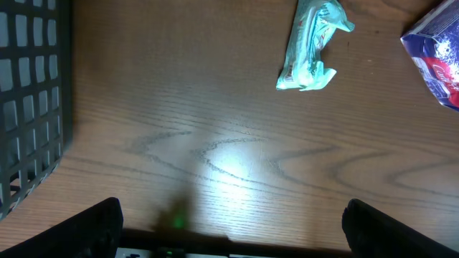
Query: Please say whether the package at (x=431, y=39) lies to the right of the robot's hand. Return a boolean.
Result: True
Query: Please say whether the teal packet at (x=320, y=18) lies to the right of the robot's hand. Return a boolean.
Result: True
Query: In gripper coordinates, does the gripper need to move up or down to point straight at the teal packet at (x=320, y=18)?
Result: Up.
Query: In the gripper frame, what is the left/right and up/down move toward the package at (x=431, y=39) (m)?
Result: Right: 0.222 m, up: 0.049 m.
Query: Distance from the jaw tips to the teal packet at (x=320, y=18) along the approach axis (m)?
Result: 0.203 m.
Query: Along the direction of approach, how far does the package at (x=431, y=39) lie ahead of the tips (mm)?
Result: 204 mm.
